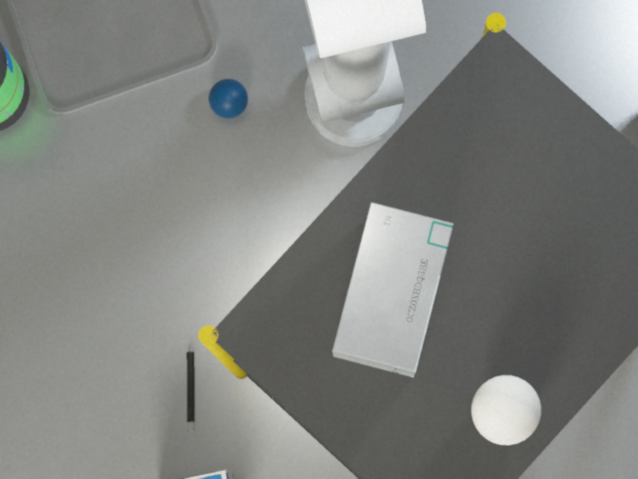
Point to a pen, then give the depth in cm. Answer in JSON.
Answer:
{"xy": [190, 388], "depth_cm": 240.4}

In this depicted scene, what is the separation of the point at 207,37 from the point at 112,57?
0.106 meters

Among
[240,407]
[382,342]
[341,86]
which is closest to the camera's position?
[382,342]

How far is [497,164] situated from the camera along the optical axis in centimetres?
190.0

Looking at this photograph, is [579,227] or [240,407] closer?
[579,227]

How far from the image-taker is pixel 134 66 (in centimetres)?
245.1

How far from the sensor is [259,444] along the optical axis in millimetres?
2405

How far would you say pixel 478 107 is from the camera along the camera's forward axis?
6.253 ft

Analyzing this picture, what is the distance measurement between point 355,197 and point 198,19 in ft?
2.016

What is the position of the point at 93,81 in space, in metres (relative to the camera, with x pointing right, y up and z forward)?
(-0.245, 0.172, 2.450)

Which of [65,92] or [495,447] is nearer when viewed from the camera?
[495,447]

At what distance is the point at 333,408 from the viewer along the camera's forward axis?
6.164 ft

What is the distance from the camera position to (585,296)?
1886 millimetres

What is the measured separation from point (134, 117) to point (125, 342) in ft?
0.803

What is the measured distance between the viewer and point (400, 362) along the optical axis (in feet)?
5.921

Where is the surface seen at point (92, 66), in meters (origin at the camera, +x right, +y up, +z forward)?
(-0.247, 0.188, 2.452)

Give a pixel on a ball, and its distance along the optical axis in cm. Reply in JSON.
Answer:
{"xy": [505, 410], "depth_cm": 182.0}

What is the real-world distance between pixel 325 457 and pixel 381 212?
0.637 metres

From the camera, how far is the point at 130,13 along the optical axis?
245.8 centimetres
